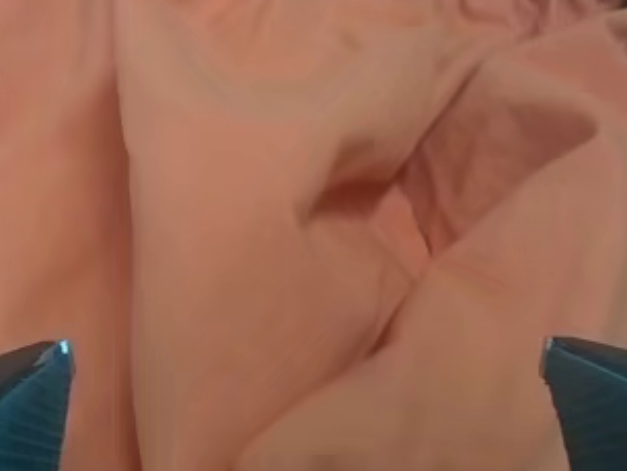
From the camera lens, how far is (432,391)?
0.151 meters

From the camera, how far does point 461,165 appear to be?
20.6 cm

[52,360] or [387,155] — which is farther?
[387,155]

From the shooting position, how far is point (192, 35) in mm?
212

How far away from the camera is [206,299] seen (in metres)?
0.152

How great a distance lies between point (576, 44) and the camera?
227 mm

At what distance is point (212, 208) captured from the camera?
16.1 cm

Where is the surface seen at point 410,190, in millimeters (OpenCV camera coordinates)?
(23, -11, 204)

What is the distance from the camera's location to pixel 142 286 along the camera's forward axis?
153 millimetres

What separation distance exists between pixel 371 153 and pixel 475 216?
0.030m

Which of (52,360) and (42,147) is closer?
(52,360)

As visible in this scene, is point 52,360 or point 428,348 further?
point 428,348

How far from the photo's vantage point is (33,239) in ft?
0.560

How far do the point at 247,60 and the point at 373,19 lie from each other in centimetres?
4.2

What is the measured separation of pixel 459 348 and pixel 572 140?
0.069m

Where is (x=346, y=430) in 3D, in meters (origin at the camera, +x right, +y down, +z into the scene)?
(0.006, 0.034, 0.141)

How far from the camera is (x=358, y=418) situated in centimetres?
14.3

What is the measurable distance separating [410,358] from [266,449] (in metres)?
0.035

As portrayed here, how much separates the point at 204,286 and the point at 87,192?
4.7 centimetres

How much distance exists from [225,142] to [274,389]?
0.178 ft

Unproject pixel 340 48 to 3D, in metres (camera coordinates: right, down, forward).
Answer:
(0.007, -0.050, 0.224)
